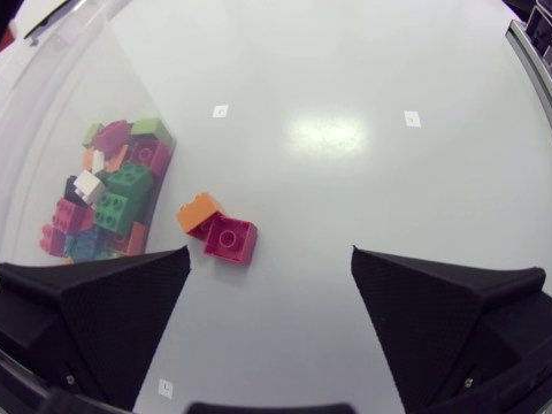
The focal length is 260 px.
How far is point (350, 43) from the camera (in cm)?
27.1
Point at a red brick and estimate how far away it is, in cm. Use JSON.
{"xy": [229, 239], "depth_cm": 19.7}
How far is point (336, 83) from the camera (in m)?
0.250
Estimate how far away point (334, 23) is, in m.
0.291
